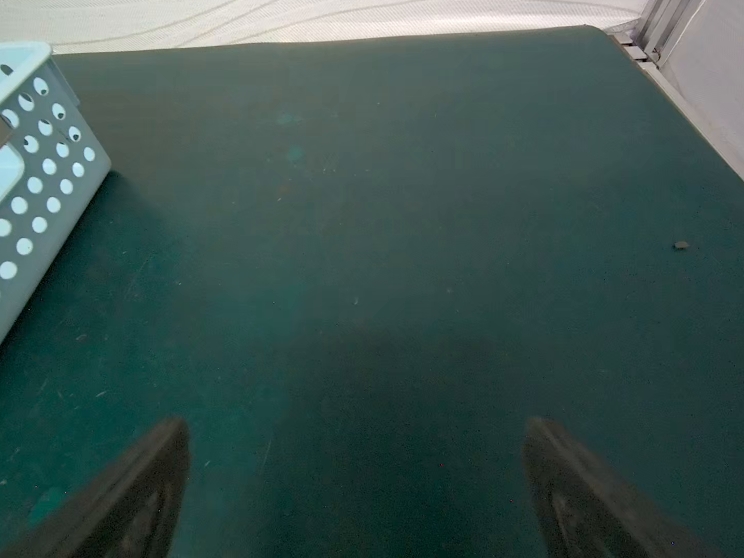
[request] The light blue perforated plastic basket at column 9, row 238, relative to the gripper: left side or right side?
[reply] Left for the light blue perforated plastic basket at column 9, row 238.
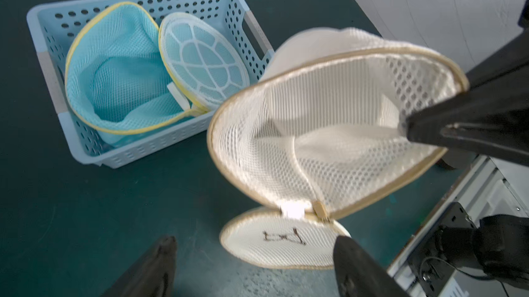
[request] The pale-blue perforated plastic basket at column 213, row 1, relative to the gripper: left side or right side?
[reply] Left for the pale-blue perforated plastic basket at column 213, row 1.
